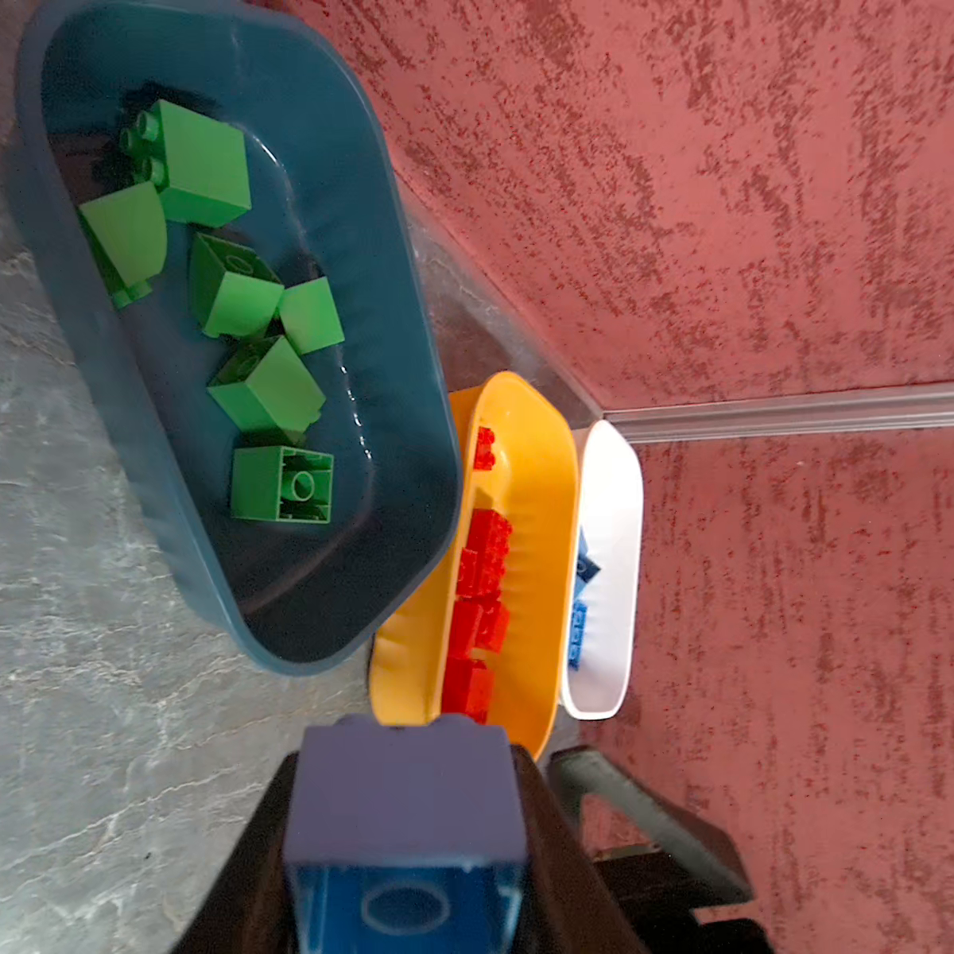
If the green brick at column 310, row 319 were pushed a little toward the right edge of the frame, would it get farther from the centre?
no
If this photo were flipped top to bottom, which half would the green brick at column 310, row 319 appear in, left or right?
left
